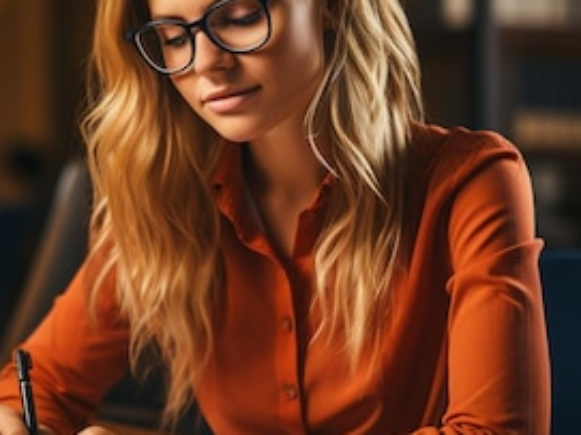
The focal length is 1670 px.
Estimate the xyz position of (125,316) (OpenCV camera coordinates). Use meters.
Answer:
(-0.19, 0.11, 1.91)

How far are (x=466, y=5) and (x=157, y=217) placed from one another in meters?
2.76

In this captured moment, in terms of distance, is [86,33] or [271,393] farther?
[86,33]

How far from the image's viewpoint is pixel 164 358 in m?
1.87

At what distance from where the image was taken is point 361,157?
170 cm

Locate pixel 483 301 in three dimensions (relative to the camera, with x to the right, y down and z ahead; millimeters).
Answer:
(173, 75, 1524)

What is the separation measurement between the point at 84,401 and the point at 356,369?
348mm

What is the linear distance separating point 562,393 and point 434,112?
254 cm

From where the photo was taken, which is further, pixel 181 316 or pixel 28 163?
pixel 28 163

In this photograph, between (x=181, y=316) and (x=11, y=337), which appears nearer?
(x=181, y=316)

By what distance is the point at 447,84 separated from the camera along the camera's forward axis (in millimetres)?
4464

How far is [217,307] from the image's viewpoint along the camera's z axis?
1822 millimetres

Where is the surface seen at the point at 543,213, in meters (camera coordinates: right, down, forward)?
(0.72, -0.01, 4.82)

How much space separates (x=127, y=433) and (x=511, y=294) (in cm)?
63

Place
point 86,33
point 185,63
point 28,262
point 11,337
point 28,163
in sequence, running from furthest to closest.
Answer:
point 28,163, point 28,262, point 11,337, point 86,33, point 185,63

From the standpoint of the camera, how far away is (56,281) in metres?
2.72

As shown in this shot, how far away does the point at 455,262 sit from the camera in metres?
1.63

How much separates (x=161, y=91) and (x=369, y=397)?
410mm

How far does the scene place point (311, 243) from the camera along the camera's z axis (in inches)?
70.2

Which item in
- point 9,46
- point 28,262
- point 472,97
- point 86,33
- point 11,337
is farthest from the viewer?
point 9,46

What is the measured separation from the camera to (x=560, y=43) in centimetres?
454

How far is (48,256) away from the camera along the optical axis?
9.09ft

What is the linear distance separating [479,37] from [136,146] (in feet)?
8.08
